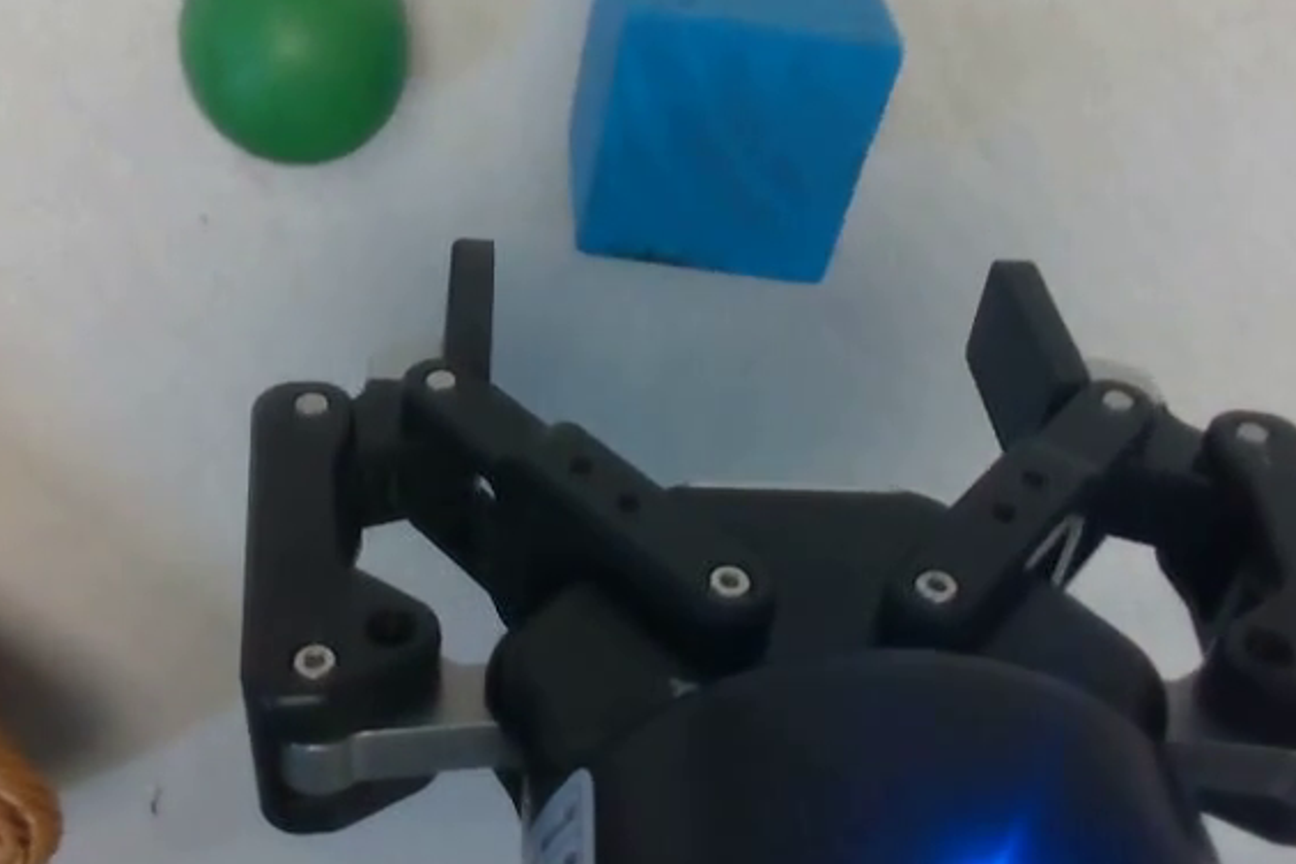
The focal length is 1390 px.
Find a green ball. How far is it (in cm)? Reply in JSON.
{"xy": [295, 37], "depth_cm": 24.5}
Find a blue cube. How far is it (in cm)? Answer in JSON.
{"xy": [729, 93], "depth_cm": 24.4}
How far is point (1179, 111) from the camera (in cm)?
30.5
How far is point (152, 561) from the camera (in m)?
0.385
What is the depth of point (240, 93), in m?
0.250
